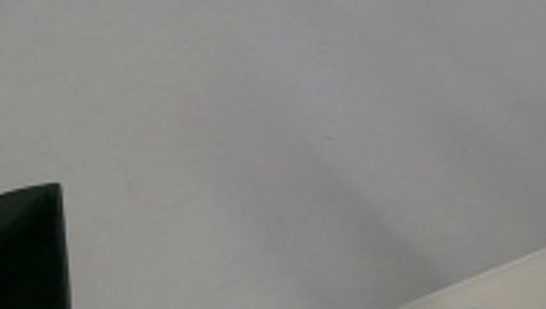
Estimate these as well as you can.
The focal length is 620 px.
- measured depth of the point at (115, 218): 24.4 cm
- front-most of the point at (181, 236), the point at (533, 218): the point at (533, 218)
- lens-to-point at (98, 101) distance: 27.3 cm
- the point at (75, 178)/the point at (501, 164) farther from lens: the point at (75, 178)
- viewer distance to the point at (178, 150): 25.0 cm
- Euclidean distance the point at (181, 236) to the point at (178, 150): 3.7 cm
